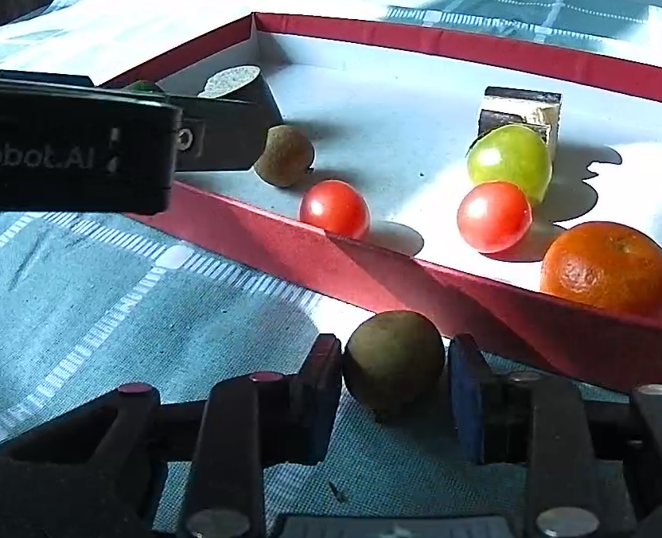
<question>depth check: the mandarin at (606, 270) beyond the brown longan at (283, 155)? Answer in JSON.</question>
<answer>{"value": false}</answer>
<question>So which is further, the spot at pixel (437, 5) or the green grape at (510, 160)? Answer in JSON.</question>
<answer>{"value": "spot at pixel (437, 5)"}</answer>
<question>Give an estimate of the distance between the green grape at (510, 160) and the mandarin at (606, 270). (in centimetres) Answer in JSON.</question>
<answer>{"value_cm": 7.4}</answer>
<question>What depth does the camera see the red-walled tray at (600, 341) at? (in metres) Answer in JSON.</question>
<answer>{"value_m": 0.147}</answer>
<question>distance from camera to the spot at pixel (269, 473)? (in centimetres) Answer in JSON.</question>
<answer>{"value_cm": 15.6}</answer>
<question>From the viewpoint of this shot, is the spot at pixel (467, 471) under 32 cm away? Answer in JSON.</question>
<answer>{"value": true}</answer>
